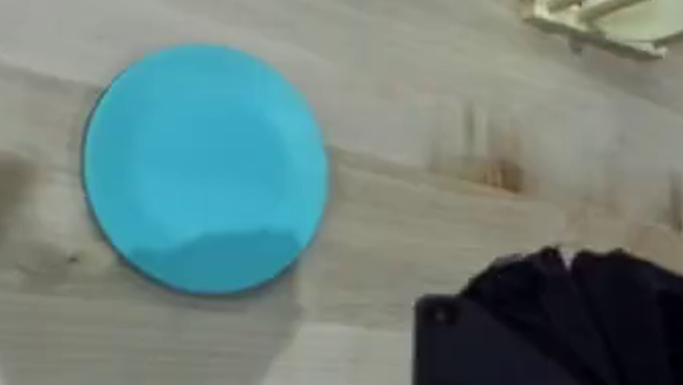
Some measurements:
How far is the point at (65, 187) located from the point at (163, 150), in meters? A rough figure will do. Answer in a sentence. The direct distance between the point at (65, 187) and the point at (163, 150) works out to 0.04 meters.
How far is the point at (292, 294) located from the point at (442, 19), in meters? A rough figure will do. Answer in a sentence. The direct distance between the point at (292, 294) and the point at (442, 19) works out to 0.18 meters.
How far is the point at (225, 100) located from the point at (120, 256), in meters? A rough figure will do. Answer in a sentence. The direct distance between the point at (225, 100) and the point at (120, 256) works out to 0.09 meters.
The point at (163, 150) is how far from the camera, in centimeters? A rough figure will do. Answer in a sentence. The camera is separated from the point at (163, 150) by 33 centimeters.
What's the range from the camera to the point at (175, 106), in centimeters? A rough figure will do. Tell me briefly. The point at (175, 106) is at a depth of 34 centimeters.
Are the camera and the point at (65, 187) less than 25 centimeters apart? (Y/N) N
